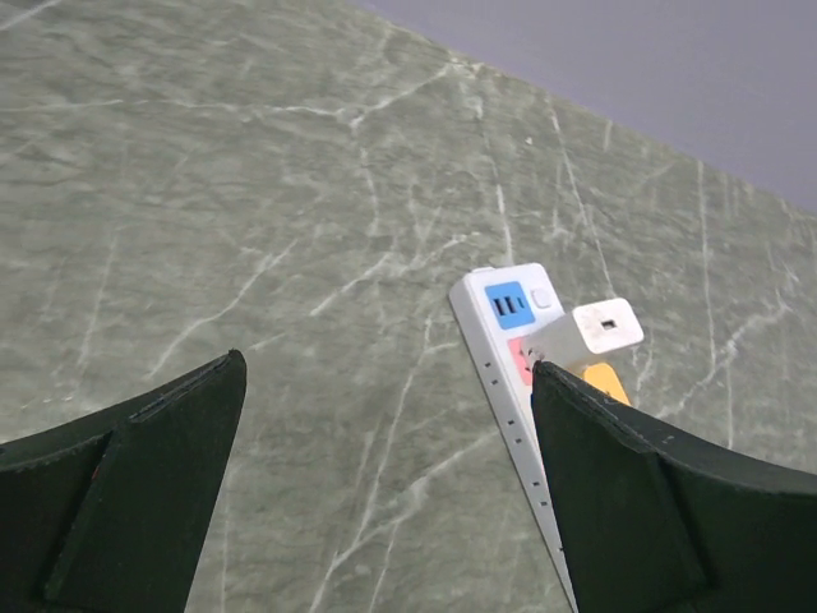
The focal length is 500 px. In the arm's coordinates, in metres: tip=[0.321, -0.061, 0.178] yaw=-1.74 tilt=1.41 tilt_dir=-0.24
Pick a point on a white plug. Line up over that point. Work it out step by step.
White plug: pixel (600, 328)
Where the gripper would land: (276, 471)
Error right in the image ≈ 0.169 m
Error up in the image ≈ 0.087 m
Image right, in the arm's axes = (cos(yaw), sin(yaw)) = (cos(-1.74), sin(-1.74)) = (-0.168, -0.986)
Image up, in the arm's axes = (-sin(yaw), cos(yaw)) = (0.986, -0.168)
Move = error right × image right + error up × image up = 0.169 × (-0.168, -0.986) + 0.087 × (0.986, -0.168) = (0.057, -0.181) m
New position = tip + move = (0.321, -0.061) + (0.057, -0.181) = (0.378, -0.242) m
Length of the move = √(0.057² + (-0.181)²) = 0.190 m
Lined up before the move (within 0.02 m)? 0.190 ≥ 0.02, so no
